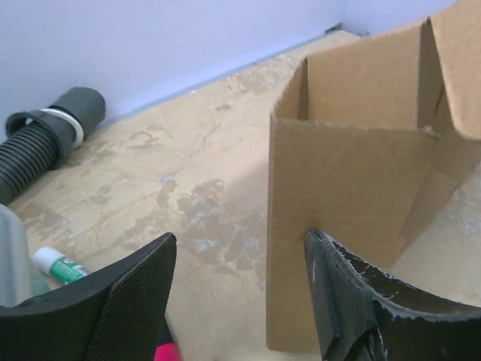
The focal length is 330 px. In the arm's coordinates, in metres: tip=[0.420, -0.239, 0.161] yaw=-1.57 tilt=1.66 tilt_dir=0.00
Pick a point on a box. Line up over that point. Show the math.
Box: at (349, 182)
Going straight down, the gripper lands at: (247, 353)
Gap right in the image ~ 0.043 m
Gap up in the image ~ 0.008 m
Image right, in the arm's axes = (cos(yaw), sin(yaw)) = (cos(-1.57), sin(-1.57)) = (0.001, -1.000)
Image up, in the arm's axes = (-sin(yaw), cos(yaw)) = (1.000, 0.001)
Move = gap right * image right + gap up * image up = 0.043 * (0.001, -1.000) + 0.008 * (1.000, 0.001) = (0.008, -0.043) m
New position = tip + move = (0.420, -0.239) + (0.008, -0.043) = (0.428, -0.282) m
Length of the move = sqrt(0.008**2 + (-0.043)**2) = 0.044 m
Lined up to begin with (within 0.02 m)? 0.044 >= 0.02, so no
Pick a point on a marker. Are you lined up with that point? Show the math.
Marker: at (52, 262)
Going straight down, the gripper lands at: (247, 353)
Gap right in the image ~ -0.169 m
Gap up in the image ~ 0.063 m
Image right, in the arm's axes = (cos(yaw), sin(yaw)) = (cos(-1.57), sin(-1.57)) = (0.001, -1.000)
Image up, in the arm's axes = (-sin(yaw), cos(yaw)) = (1.000, 0.001)
Move = gap right * image right + gap up * image up = -0.169 * (0.001, -1.000) + 0.063 * (1.000, 0.001) = (0.063, 0.169) m
New position = tip + move = (0.420, -0.239) + (0.063, 0.169) = (0.483, -0.070) m
Length of the move = sqrt(0.063**2 + 0.169**2) = 0.180 m
Lined up (within 0.02 m)? 0.180 >= 0.02, so no
